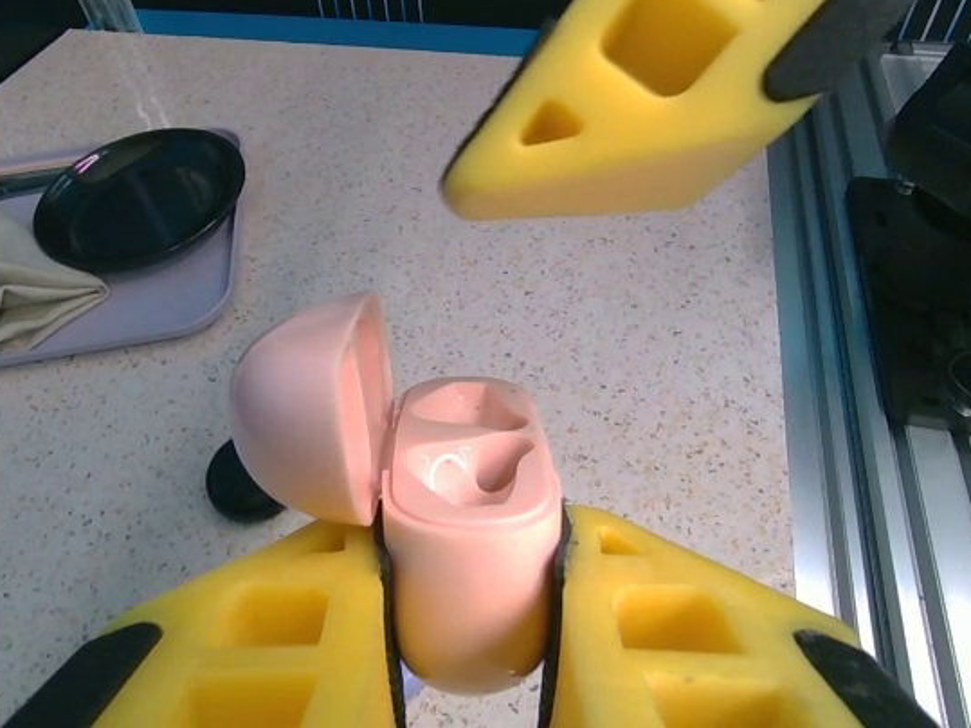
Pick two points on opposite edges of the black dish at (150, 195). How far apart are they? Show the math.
Physical size ≈ 15.0 cm
Opposite edges: (34, 235), (244, 165)
Size in the image = √((244 − 34)² + (235 − 165)²) = 221 px
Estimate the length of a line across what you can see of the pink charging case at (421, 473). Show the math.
Physical size ≈ 4.6 cm
Opposite edges: (292, 318), (546, 624)
Size in the image = √((546 − 292)² + (624 − 318)²) = 398 px
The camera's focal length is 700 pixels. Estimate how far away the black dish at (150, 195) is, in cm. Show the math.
Depth = focal length × physical size ÷ size in the image = 700 × 15.0 ÷ 221 = 47.5 cm
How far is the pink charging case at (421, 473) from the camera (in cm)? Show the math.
Depth = focal length × physical size ÷ size in the image = 700 × 4.6 ÷ 398 = 8.1 cm
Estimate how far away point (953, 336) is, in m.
0.38
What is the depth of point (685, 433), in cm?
36.8
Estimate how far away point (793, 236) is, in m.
0.47
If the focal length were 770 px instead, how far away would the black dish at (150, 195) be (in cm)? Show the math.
Depth = focal length × physical size ÷ size in the image = 770 × 15.0 ÷ 221 = 52.3 cm
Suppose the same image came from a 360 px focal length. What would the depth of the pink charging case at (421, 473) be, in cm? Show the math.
Depth = focal length × physical size ÷ size in the image = 360 × 4.6 ÷ 398 = 4.2 cm
